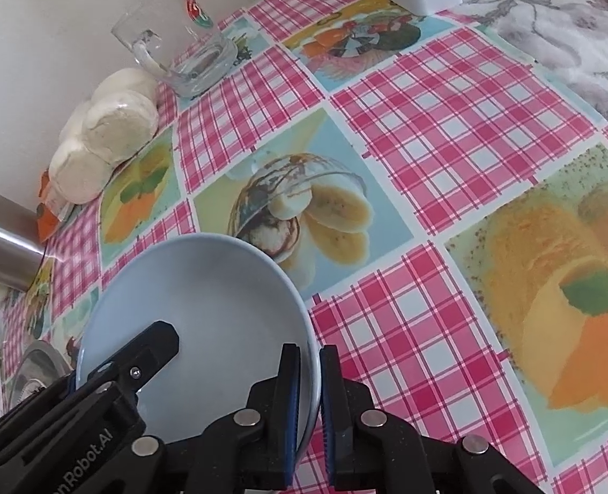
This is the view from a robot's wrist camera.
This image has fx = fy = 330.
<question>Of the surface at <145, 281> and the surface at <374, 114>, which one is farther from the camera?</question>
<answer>the surface at <374, 114></answer>
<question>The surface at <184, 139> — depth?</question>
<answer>26.9 centimeters</answer>
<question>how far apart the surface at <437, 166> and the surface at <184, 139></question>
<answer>21.4 centimeters</answer>
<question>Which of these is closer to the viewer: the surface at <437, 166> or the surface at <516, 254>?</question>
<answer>the surface at <516, 254></answer>
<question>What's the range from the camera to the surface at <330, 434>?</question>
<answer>7.3 centimeters</answer>
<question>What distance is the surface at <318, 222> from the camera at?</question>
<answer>17.7 centimeters</answer>
